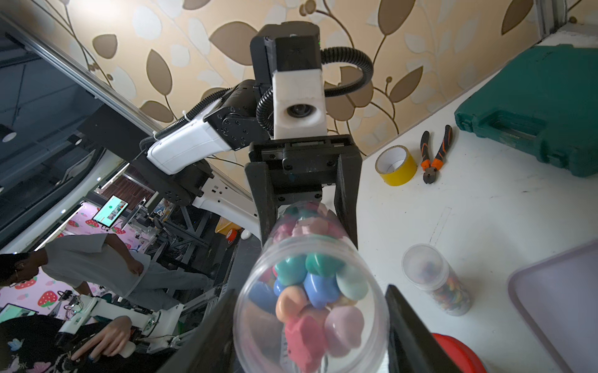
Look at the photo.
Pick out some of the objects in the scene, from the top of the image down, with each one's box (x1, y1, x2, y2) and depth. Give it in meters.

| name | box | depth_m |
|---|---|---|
| orange black pliers | [420, 125, 453, 184] | 0.473 |
| yellow tape roll | [375, 145, 417, 186] | 0.571 |

